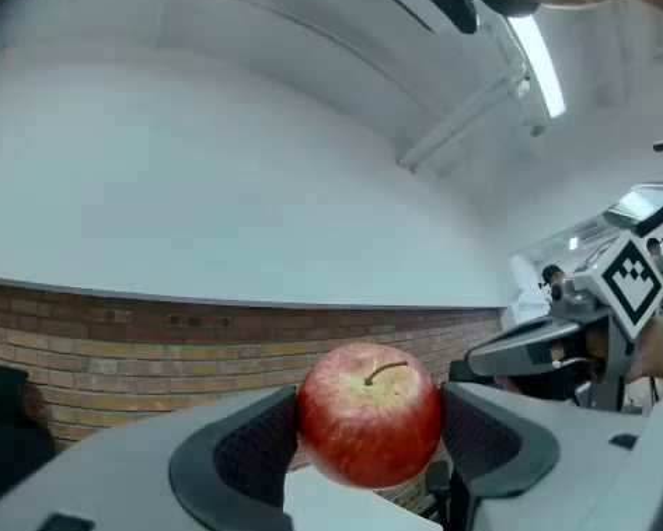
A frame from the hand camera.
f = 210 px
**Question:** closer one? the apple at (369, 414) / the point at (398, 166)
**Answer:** apple at (369, 414)

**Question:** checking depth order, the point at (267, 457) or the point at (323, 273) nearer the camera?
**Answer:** point at (267, 457)

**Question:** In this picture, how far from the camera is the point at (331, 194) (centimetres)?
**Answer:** 115.6

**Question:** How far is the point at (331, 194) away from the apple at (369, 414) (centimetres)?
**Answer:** 117.9

